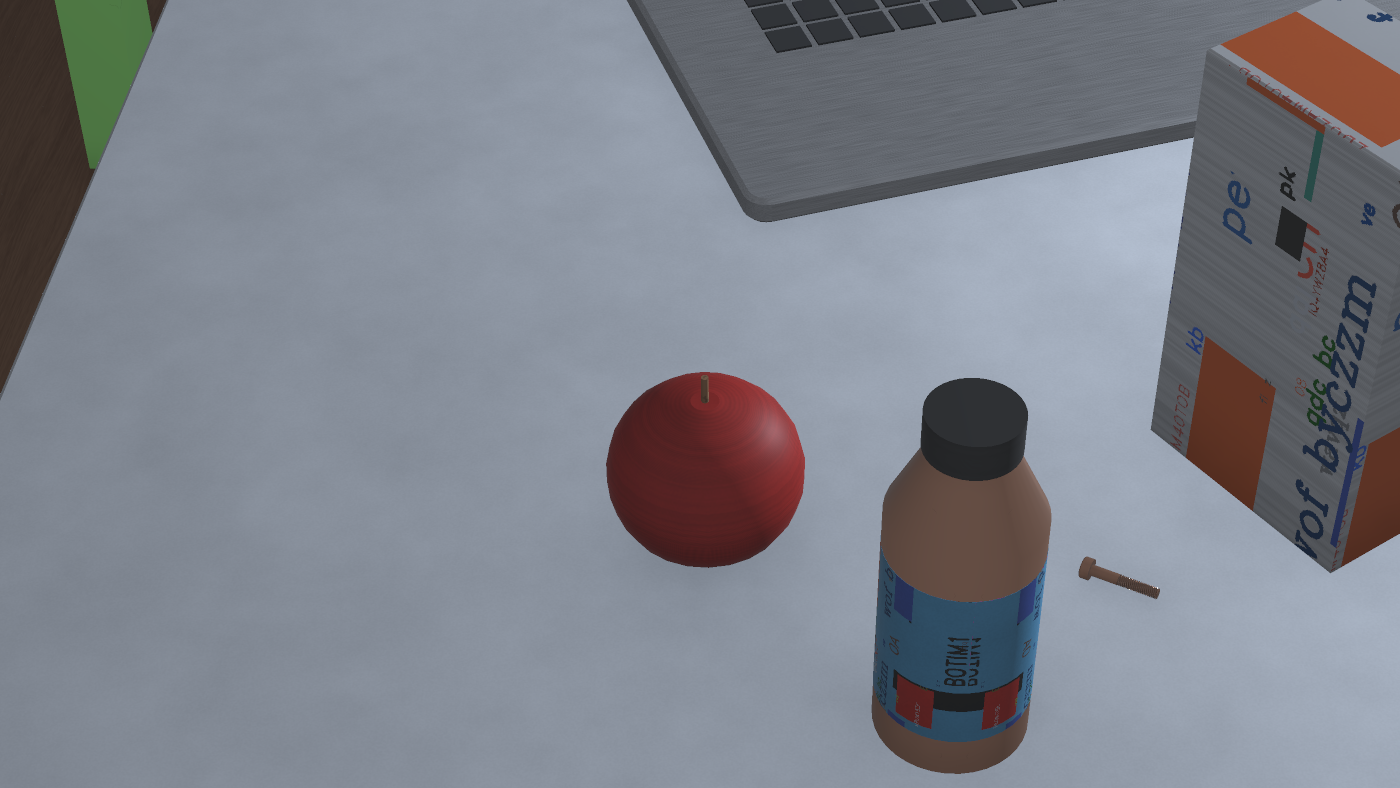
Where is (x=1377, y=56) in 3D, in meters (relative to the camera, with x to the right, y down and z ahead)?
(0.213, -0.106, 0.780)

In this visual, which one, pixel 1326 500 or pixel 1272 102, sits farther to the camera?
pixel 1326 500

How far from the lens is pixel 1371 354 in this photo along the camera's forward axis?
30.51 inches

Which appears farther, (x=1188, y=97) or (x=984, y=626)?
(x=1188, y=97)

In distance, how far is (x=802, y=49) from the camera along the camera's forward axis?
1.06m

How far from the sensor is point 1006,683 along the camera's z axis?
75.0 centimetres

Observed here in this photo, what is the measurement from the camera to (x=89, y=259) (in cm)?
97.3

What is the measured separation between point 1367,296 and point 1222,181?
0.214ft

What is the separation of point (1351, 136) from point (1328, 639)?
17.2 cm

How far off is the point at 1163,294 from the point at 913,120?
0.445 ft

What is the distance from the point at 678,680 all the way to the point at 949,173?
0.944ft

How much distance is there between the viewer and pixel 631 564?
2.764 feet

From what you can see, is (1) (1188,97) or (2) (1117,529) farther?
(1) (1188,97)

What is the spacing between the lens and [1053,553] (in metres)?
0.84

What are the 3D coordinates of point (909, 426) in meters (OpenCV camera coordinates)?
(0.076, 0.012, 0.894)

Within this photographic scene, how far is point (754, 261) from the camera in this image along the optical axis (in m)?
0.97

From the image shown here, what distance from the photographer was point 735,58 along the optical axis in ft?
3.46
